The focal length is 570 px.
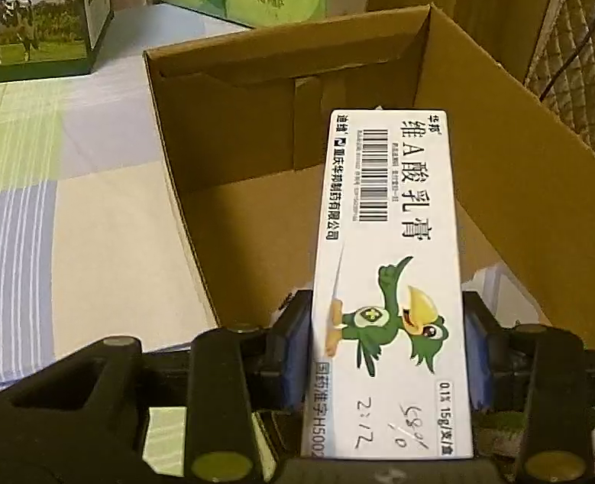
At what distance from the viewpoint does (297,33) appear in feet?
1.18

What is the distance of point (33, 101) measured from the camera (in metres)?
0.51

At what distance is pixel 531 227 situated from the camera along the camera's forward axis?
35.3 centimetres

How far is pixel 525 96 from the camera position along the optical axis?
318 mm

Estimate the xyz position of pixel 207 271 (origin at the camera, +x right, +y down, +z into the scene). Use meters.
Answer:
(-0.062, 0.020, 0.388)

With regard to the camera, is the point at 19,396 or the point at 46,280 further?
the point at 46,280

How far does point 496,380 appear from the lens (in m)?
0.10

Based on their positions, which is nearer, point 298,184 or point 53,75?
point 298,184

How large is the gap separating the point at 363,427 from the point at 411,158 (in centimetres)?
8.3

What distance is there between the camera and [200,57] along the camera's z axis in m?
0.35

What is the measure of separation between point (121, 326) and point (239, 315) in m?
0.08

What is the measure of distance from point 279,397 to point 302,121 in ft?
1.09

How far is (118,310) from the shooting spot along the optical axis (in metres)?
0.37

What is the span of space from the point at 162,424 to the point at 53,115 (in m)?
0.32

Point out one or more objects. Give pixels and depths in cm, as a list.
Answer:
- long white ointment carton (398, 229): 15.3 cm
- open cardboard box (558, 167): 30.8 cm

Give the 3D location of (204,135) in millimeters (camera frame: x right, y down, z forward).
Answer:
(-67, -73, 396)

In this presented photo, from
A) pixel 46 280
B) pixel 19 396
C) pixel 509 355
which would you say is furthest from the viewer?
pixel 46 280

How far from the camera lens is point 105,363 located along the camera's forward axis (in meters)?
0.09
